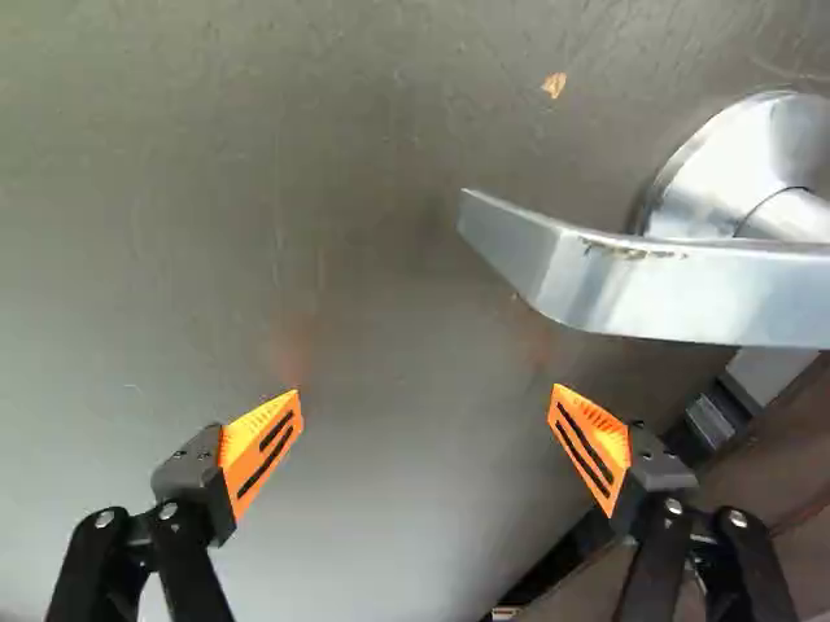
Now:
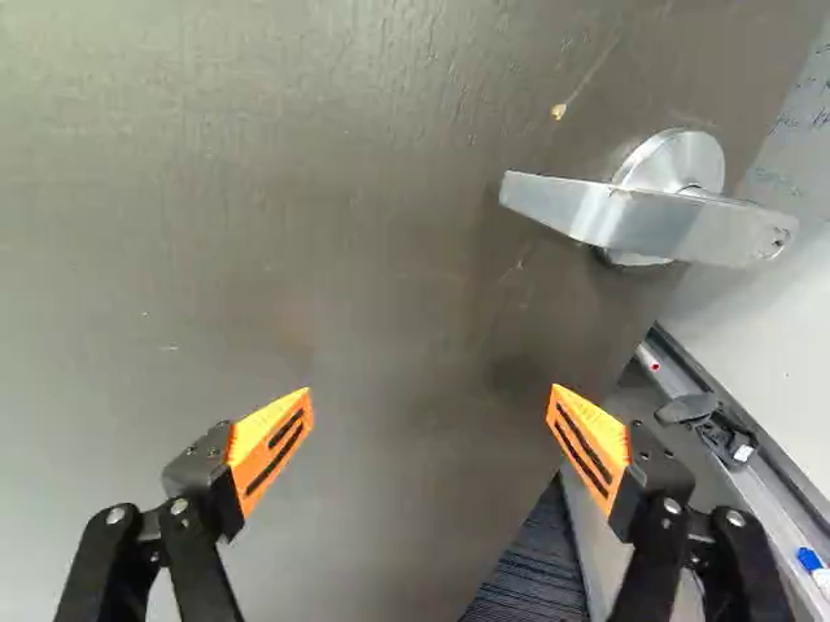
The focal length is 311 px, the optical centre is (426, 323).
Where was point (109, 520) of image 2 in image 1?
on the gripper
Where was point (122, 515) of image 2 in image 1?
on the gripper
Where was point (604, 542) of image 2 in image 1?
hidden
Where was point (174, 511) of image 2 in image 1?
on the gripper
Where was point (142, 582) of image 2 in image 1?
on the gripper
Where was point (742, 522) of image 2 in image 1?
on the gripper
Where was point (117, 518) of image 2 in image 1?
on the gripper
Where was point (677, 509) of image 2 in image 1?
on the gripper
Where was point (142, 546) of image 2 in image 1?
on the gripper
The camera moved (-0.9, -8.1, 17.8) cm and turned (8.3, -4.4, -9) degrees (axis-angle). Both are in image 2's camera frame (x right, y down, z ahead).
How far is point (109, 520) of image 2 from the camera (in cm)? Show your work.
In image 1: it moves with the camera, so can't triangulate
Depth: about 9.8 cm
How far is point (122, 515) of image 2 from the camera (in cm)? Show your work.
In image 1: it moves with the camera, so can't triangulate
Depth: about 10.1 cm
